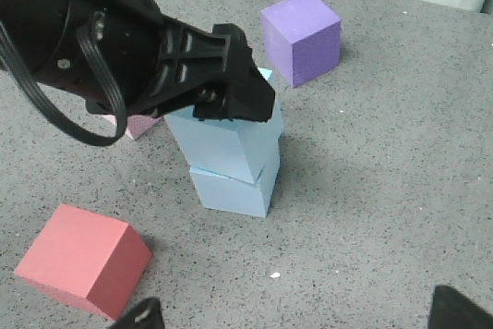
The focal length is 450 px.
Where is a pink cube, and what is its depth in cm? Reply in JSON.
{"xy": [87, 259], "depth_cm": 33.0}
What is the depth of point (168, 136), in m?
0.46
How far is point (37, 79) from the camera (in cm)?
20.7
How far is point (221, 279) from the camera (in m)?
0.38
